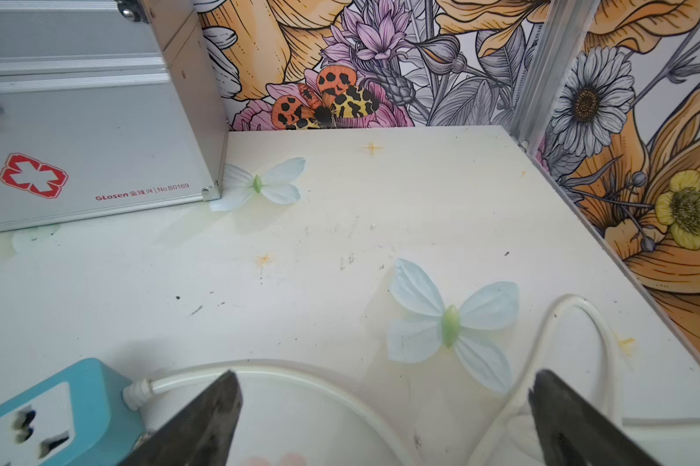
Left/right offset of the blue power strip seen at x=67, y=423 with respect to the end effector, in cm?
left by 16.0
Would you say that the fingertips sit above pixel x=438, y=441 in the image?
yes
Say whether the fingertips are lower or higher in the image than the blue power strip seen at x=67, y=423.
higher
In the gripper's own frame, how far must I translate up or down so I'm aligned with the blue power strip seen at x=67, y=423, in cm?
down by 6.4
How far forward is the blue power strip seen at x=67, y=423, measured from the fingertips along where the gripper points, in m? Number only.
0.024
